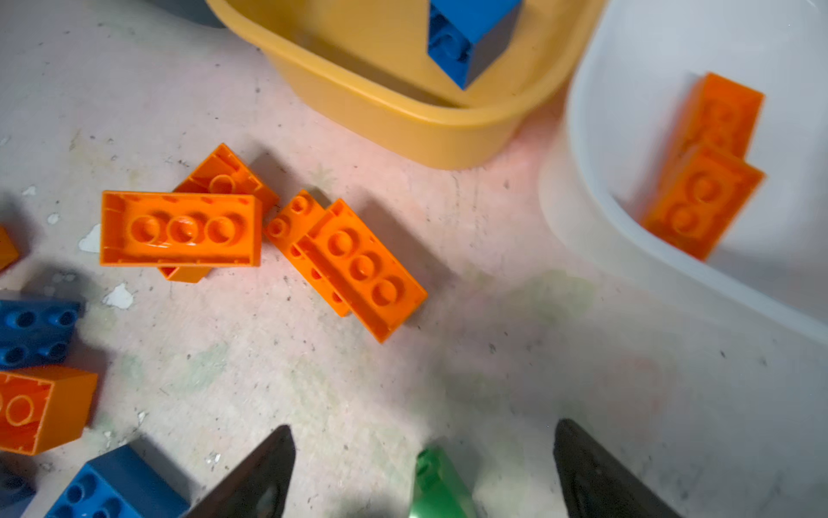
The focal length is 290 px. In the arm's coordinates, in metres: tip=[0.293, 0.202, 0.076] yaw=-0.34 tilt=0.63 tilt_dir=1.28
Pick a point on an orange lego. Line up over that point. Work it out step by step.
Orange lego: at (159, 229)
Where the gripper would land: (421, 390)
Error right in the picture ≈ -0.120 m
Error up in the picture ≈ 0.074 m
Picture right, in the arm's axes = (cos(yaw), sin(yaw)) = (cos(-0.34), sin(-0.34)) = (0.943, -0.333)
Picture up, in the arm's axes = (-sin(yaw), cos(yaw)) = (0.333, 0.943)
Move = error right · picture right + error up · picture up = -0.120 · (0.943, -0.333) + 0.074 · (0.333, 0.943) = (-0.089, 0.110) m
New position = tip + move = (0.293, 0.202) + (-0.089, 0.110) = (0.204, 0.312) m
Length of the move = √((-0.089)² + 0.110²) = 0.141 m
Already lined up (within 0.02 m)? 0.141 ≥ 0.02, so no
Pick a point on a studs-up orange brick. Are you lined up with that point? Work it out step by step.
Studs-up orange brick: at (222, 175)
Where the gripper would land: (421, 390)
Error right in the picture ≈ -0.102 m
Error up in the picture ≈ 0.104 m
Picture right, in the arm's axes = (cos(yaw), sin(yaw)) = (cos(-0.34), sin(-0.34)) = (0.943, -0.333)
Picture up, in the arm's axes = (-sin(yaw), cos(yaw)) = (0.333, 0.943)
Move = error right · picture right + error up · picture up = -0.102 · (0.943, -0.333) + 0.104 · (0.333, 0.943) = (-0.062, 0.132) m
New position = tip + move = (0.293, 0.202) + (-0.062, 0.132) = (0.231, 0.334) m
Length of the move = √((-0.062)² + 0.132²) = 0.146 m
Lined up (within 0.02 m)? 0.146 ≥ 0.02, so no
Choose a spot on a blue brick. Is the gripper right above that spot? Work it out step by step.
Blue brick: at (470, 26)
Where the gripper would land: (421, 390)
Error right in the picture ≈ 0.025 m
Error up in the picture ≈ 0.168 m
Picture right, in the arm's axes = (cos(yaw), sin(yaw)) = (cos(-0.34), sin(-0.34)) = (0.943, -0.333)
Picture up, in the arm's axes = (-sin(yaw), cos(yaw)) = (0.333, 0.943)
Move = error right · picture right + error up · picture up = 0.025 · (0.943, -0.333) + 0.168 · (0.333, 0.943) = (0.080, 0.150) m
New position = tip + move = (0.293, 0.202) + (0.080, 0.150) = (0.373, 0.352) m
Length of the move = √(0.080² + 0.150²) = 0.170 m
Lined up (within 0.02 m)? 0.170 ≥ 0.02, so no
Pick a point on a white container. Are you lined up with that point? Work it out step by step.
White container: at (760, 42)
Where the gripper would land: (421, 390)
Error right in the picture ≈ 0.203 m
Error up in the picture ≈ 0.187 m
Picture right, in the arm's axes = (cos(yaw), sin(yaw)) = (cos(-0.34), sin(-0.34)) = (0.943, -0.333)
Picture up, in the arm's axes = (-sin(yaw), cos(yaw)) = (0.333, 0.943)
Move = error right · picture right + error up · picture up = 0.203 · (0.943, -0.333) + 0.187 · (0.333, 0.943) = (0.254, 0.109) m
New position = tip + move = (0.293, 0.202) + (0.254, 0.109) = (0.547, 0.311) m
Length of the move = √(0.254² + 0.109²) = 0.276 m
Lined up (within 0.02 m)? 0.276 ≥ 0.02, so no
